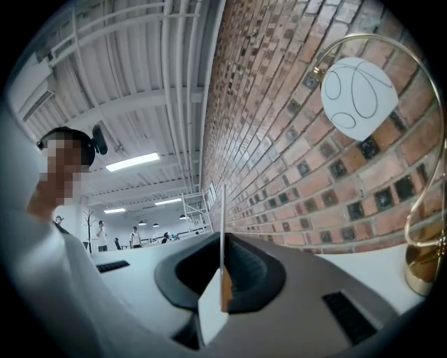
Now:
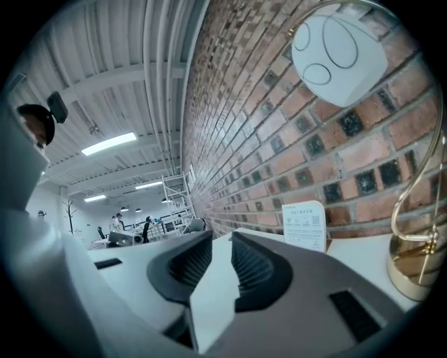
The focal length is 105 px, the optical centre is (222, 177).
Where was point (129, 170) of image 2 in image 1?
[150, 186]
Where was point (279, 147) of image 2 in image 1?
[306, 171]
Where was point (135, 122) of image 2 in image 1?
[157, 143]
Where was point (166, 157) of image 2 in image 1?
[186, 176]
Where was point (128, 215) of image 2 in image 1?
[146, 229]
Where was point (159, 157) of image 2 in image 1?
[179, 176]
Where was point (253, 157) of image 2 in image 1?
[279, 180]
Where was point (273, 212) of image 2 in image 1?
[300, 232]
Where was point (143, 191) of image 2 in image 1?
[162, 207]
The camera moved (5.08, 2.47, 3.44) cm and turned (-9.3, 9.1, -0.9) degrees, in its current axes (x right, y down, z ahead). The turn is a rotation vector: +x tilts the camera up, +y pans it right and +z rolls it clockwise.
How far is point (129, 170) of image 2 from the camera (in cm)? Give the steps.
In image 1: (150, 186)
Lens distortion: too large to triangulate
Estimated depth ≈ 307.4 cm
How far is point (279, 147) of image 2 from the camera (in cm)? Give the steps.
In image 1: (306, 171)
Lens distortion: too large to triangulate
Estimated depth ≈ 29.5 cm
